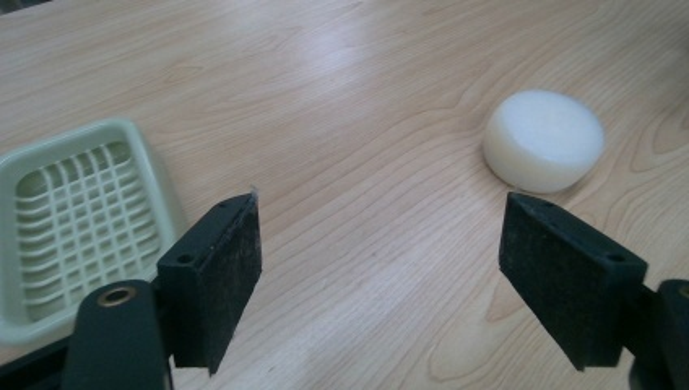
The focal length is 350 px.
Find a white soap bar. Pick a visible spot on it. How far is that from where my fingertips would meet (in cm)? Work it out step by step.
Where the fingertips would meet: at (374, 218), depth ≈ 11.4 cm
White soap bar: at (543, 140), depth ≈ 20.2 cm
Ahead = object depth - fingertip depth = 20.2 - 11.4 = 8.8 cm
Right of the fingertips ≈ 10.5 cm
Down from the fingertips ≈ -3.9 cm
Distance = sqrt(ahead^2 + right^2 + down^2) = sqrt(8.8^2 + 10.5^2 + (-3.9)^2) = 14.2 cm
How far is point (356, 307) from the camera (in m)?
0.186
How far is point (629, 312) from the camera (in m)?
0.066
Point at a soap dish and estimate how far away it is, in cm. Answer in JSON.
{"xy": [91, 216], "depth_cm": 19.5}
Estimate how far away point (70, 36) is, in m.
0.316
